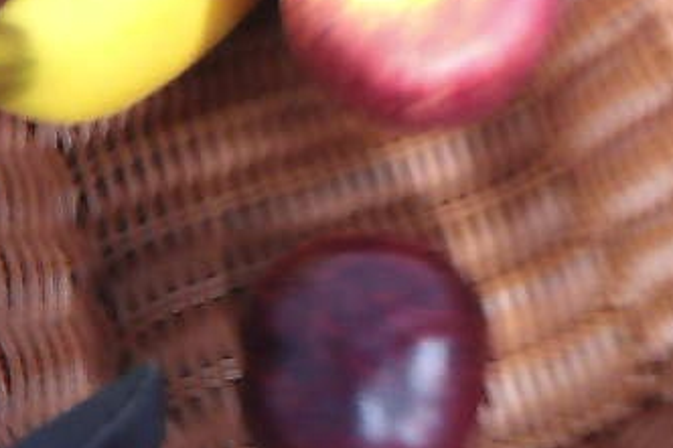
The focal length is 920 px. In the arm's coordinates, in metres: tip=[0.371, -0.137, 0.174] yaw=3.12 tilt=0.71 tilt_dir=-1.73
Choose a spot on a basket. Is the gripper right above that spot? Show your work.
Basket: pixel (633, 226)
Where the gripper would land: (410, 425)
Error right in the image ≈ 0.064 m
Error up in the image ≈ 0.054 m
Image right, in the arm's axes = (cos(yaw), sin(yaw)) = (cos(3.12), sin(3.12)) = (-1.000, 0.022)
Image up, in the arm's axes = (-sin(yaw), cos(yaw)) = (-0.022, -1.000)
Move = error right × image right + error up × image up = 0.064 × (-1.000, 0.022) + 0.054 × (-0.022, -1.000) = (-0.065, -0.053) m
Target = tip + move = (0.371, -0.137) + (-0.065, -0.053) = (0.306, -0.190) m
Length of the move = √((-0.065)² + (-0.053)²) = 0.084 m
Lined up (within 0.02 m)? 0.084 ≥ 0.02, so no
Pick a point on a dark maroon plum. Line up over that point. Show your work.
Dark maroon plum: pixel (361, 327)
Where the gripper would land: (410, 425)
Error right in the image ≈ -0.010 m
Error up in the image ≈ 0.019 m
Image right, in the arm's axes = (cos(yaw), sin(yaw)) = (cos(3.12), sin(3.12)) = (-1.000, 0.022)
Image up, in the arm's axes = (-sin(yaw), cos(yaw)) = (-0.022, -1.000)
Move = error right × image right + error up × image up = -0.010 × (-1.000, 0.022) + 0.019 × (-0.022, -1.000) = (0.010, -0.019) m
Target = tip + move = (0.371, -0.137) + (0.010, -0.019) = (0.381, -0.156) m
Length of the move = √(0.010² + (-0.019)²) = 0.021 m
Lined up before moving (within 0.02 m)? 0.021 ≥ 0.02, so no
